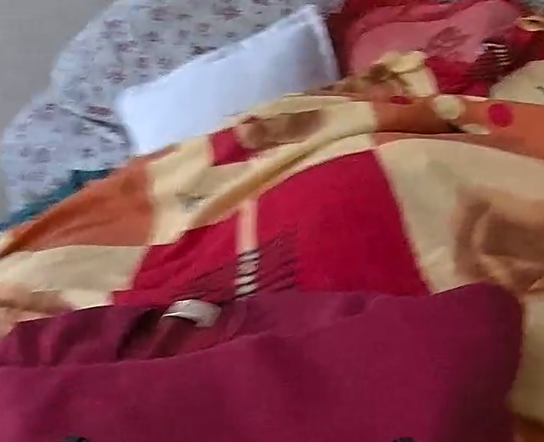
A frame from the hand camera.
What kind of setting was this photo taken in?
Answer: It looks like a bed covered with bedding.
closest to cam between the white pillow near (232,87) and pixel (214,351)?
Answer: Pixel (214,351).
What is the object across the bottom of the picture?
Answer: It is a maroon garment with a pale label at its neckline.
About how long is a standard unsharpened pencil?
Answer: A standard unsharpened pencil is about 19 cm long.
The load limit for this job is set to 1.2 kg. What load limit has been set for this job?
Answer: 1.2 kg
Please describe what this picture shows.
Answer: A maroon garment lies in front of a red, cream and orange patterned blanket, with a white pillow, a red cushion and pale floral bedding behind.
If I'm looking through this camera, how far away is the maroon garment near (247,422)? Answer in mm.
Answer: Roughly 192 mm.
